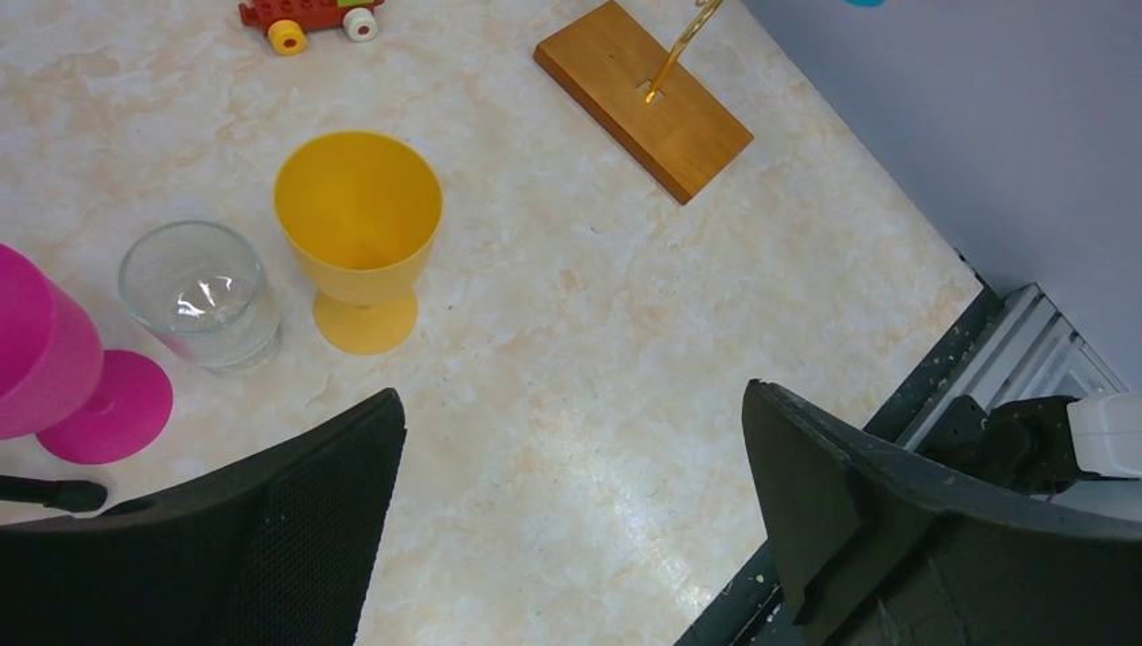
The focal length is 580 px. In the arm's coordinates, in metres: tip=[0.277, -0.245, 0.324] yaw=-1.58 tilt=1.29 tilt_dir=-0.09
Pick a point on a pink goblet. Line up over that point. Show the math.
Pink goblet: pixel (85, 396)
Where the gripper would land: (457, 510)
Error right in the picture ≈ -0.197 m
Error up in the picture ≈ 0.036 m
Picture right, in the arm's axes = (cos(yaw), sin(yaw)) = (cos(-1.58), sin(-1.58)) = (-0.009, -1.000)
Picture up, in the arm's axes = (-sin(yaw), cos(yaw)) = (1.000, -0.009)
Move = error right × picture right + error up × picture up = -0.197 × (-0.009, -1.000) + 0.036 × (1.000, -0.009) = (0.038, 0.197) m
New position = tip + move = (0.277, -0.245) + (0.038, 0.197) = (0.315, -0.048) m
Distance to move = √(0.038² + 0.197²) = 0.201 m
Lined up already (within 0.02 m)? 0.201 ≥ 0.02, so no
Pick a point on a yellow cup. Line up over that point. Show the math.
Yellow cup: pixel (358, 198)
Where the gripper would land: (457, 510)
Error right in the picture ≈ -0.087 m
Error up in the picture ≈ 0.165 m
Picture right, in the arm's axes = (cos(yaw), sin(yaw)) = (cos(-1.58), sin(-1.58)) = (-0.009, -1.000)
Picture up, in the arm's axes = (-sin(yaw), cos(yaw)) = (1.000, -0.009)
Move = error right × picture right + error up × picture up = -0.087 × (-0.009, -1.000) + 0.165 × (1.000, -0.009) = (0.166, 0.086) m
New position = tip + move = (0.277, -0.245) + (0.166, 0.086) = (0.443, -0.159) m
Distance to move = √(0.166² + 0.086²) = 0.187 m
Lined up already (within 0.02 m)? 0.187 ≥ 0.02, so no
